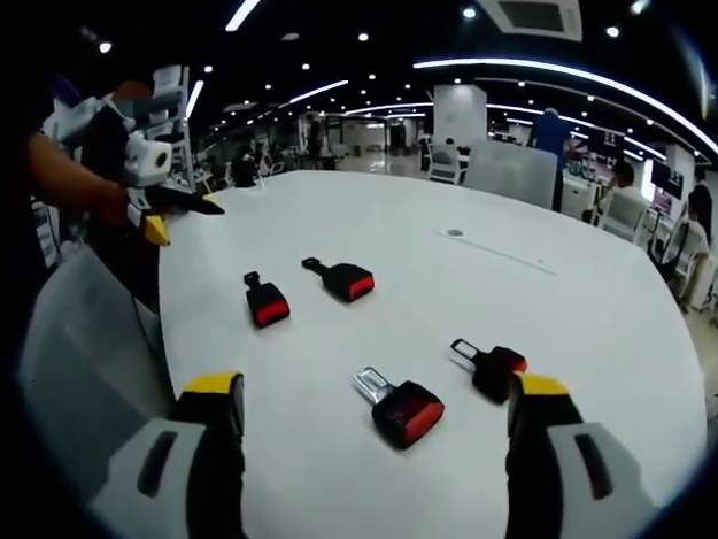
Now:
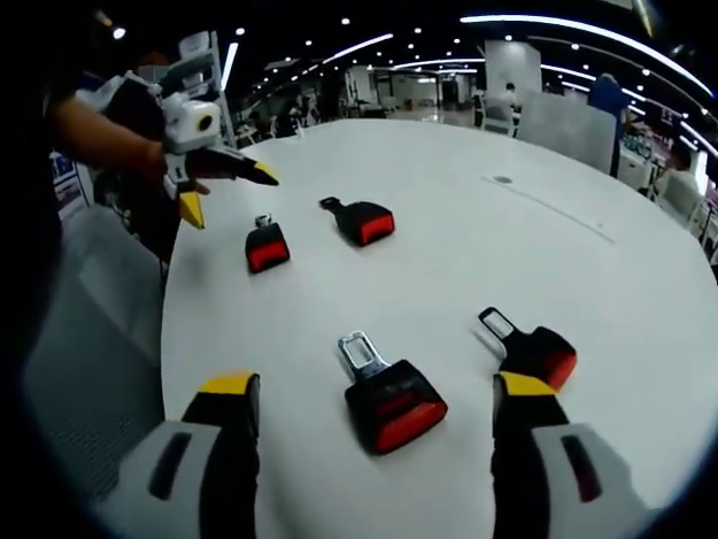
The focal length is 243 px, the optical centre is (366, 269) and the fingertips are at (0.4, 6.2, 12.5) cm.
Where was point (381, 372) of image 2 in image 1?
[394, 391]
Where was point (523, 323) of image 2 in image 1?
[483, 347]
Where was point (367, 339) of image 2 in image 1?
[377, 371]
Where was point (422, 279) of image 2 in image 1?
[403, 324]
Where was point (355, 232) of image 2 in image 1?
[343, 291]
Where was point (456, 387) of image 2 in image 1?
[445, 395]
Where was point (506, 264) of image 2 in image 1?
[464, 306]
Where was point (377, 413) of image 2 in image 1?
[401, 415]
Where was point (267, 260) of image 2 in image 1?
[271, 317]
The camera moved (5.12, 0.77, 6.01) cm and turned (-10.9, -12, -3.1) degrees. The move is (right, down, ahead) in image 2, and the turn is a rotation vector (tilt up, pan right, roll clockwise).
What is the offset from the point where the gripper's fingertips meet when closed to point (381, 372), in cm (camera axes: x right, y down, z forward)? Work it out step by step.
In image 1: (394, 391)
Lens distortion: small
Corrected for the turn = (394, 391) rotated by (10.9, 12, 3.1) degrees = (438, 344)
Shift in x = 438 − 381 = 57 px
Pixels from centre = 438 − 366 = 72 px
Depth = (focal length × move right − pixels from centre × move ahead) ÷ shift = (243 × 5.12 − 72 × 6.01) ÷ 57 = (1244.16 − 432.72) ÷ 57 = 811.44 ÷ 57 = 14.2 cm
Right of the camera ≈ 1.0 cm
Down from the camera ≈ 6.5 cm
Offset = (right, down, depth) − fingertips = (1.0, 6.5, 14.2) − (0.4, 6.2, 12.5) = (0.6, 0.3, 1.7) cm
Between the fingers? no
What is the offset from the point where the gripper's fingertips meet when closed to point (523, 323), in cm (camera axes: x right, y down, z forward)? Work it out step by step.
In image 1: (483, 347)
Lens distortion: too large to triangulate
Estimated depth ≈ 16.8 cm
Right of the camera ≈ 13.0 cm
Down from the camera ≈ 4.5 cm
Offset = (right, down, depth) − fingertips = (13.0, 4.5, 16.8) − (0.4, 6.2, 12.5) = (12.6, -1.7, 4.3) cm
Between the fingers? no
